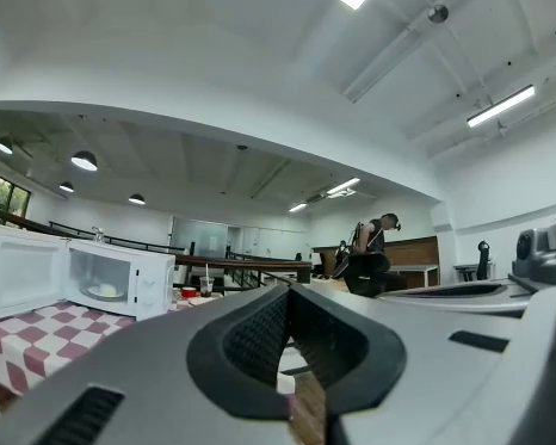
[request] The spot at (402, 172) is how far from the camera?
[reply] Roughly 98.3 inches.
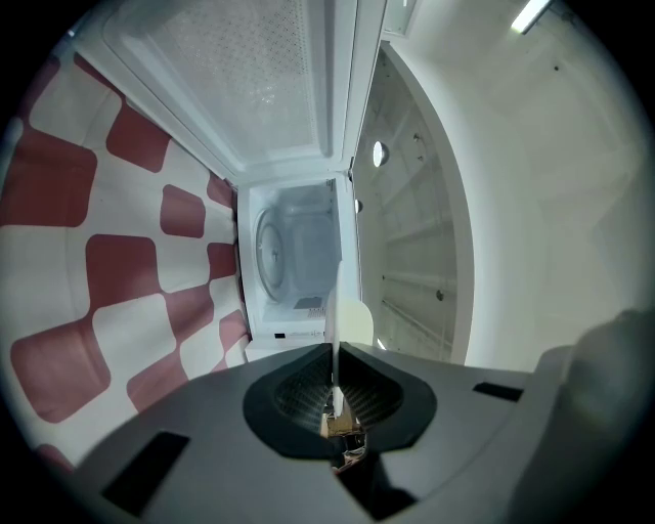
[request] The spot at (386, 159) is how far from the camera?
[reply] Roughly 104.4 inches.
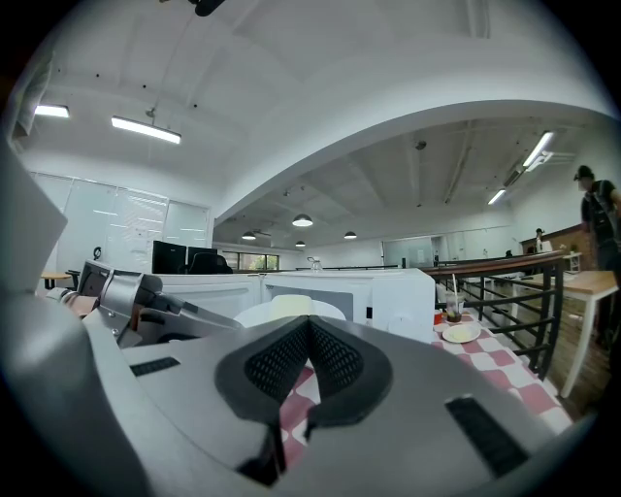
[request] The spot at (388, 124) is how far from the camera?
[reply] Roughly 35.8 inches.
